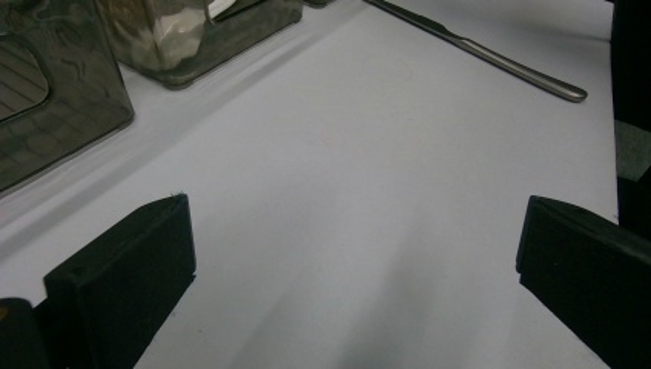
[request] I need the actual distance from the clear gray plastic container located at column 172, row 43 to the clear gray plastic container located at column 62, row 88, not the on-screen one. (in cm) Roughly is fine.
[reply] roughly 6 cm
